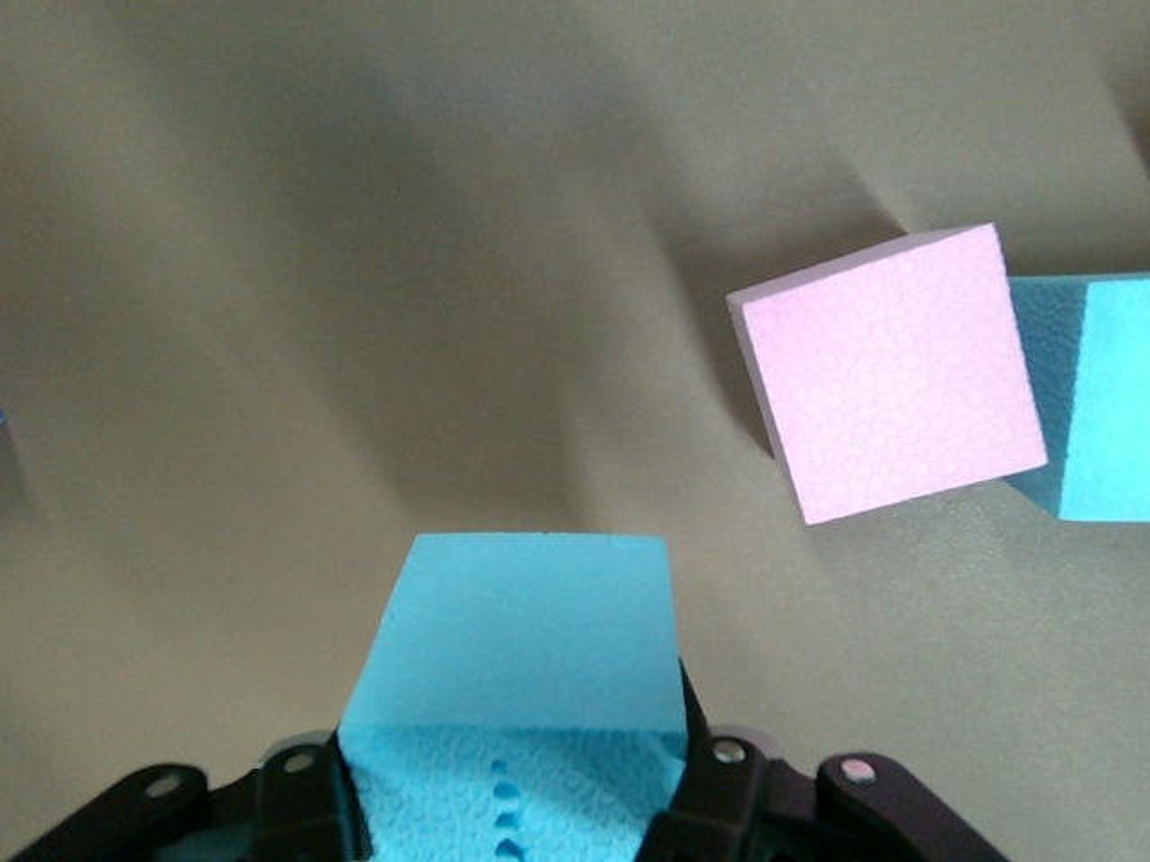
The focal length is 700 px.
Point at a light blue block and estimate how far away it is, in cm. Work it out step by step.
Pixel: (1084, 324)
Edges: (1079, 277), (1079, 519)
Size in pixels = 519 - 277 = 242 px
Physical size ≈ 5.9 cm
Depth = focal length · physical size / size in pixels = 700 · 5.9 / 242 = 17.1 cm
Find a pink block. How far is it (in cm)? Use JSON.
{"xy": [884, 351], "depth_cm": 16.6}
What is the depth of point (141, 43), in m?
0.24
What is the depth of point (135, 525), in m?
0.29
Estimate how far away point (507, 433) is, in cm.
25.1
